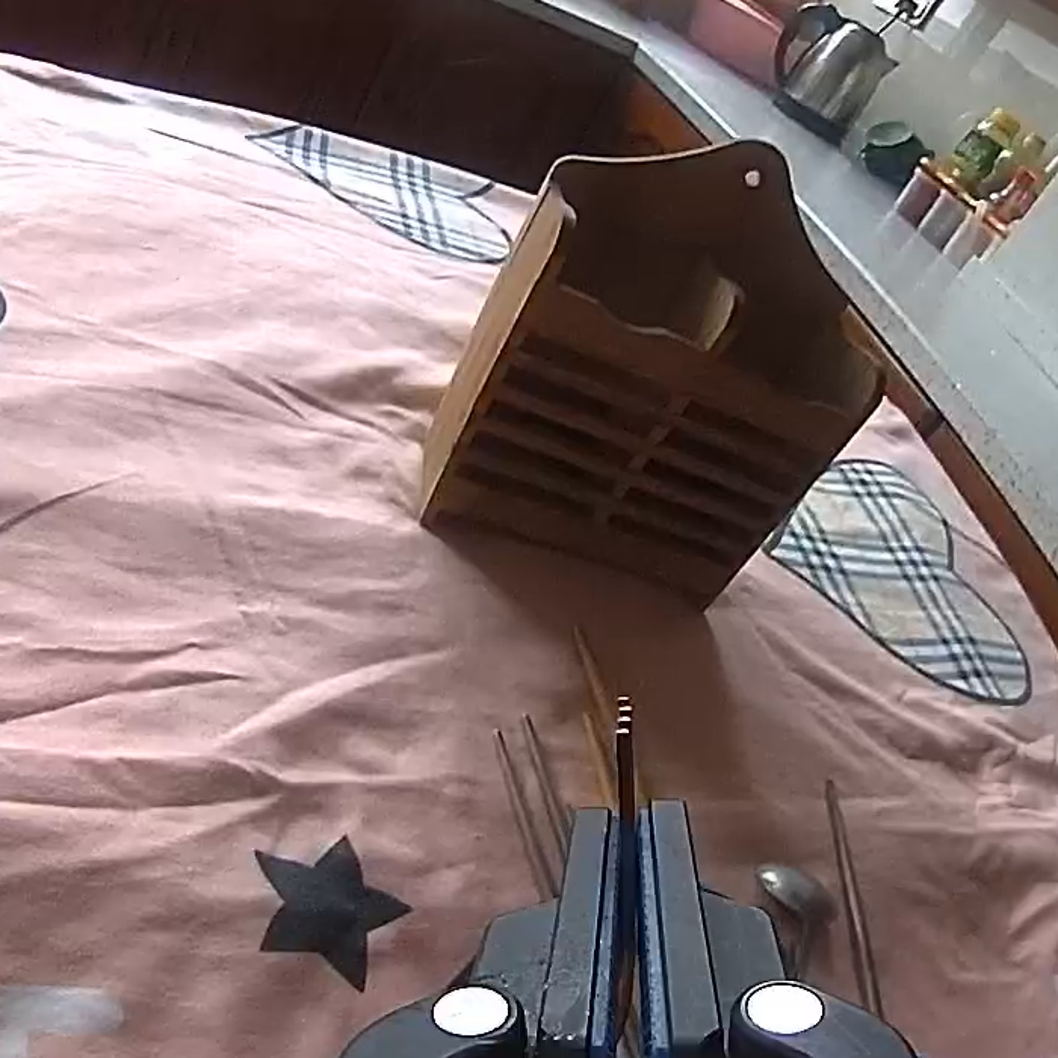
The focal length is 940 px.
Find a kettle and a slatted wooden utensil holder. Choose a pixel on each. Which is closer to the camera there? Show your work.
Kettle: at (835, 62), depth: about 143.0 cm
Slatted wooden utensil holder: at (662, 387), depth: about 34.3 cm
Comparison: 34.3 < 143.0
Closer: slatted wooden utensil holder
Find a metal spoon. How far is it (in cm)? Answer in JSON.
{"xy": [792, 892], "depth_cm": 32.1}
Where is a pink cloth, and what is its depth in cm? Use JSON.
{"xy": [58, 661], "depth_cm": 24.1}
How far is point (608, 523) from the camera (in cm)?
39.0
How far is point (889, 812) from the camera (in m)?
0.39
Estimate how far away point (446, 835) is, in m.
0.28
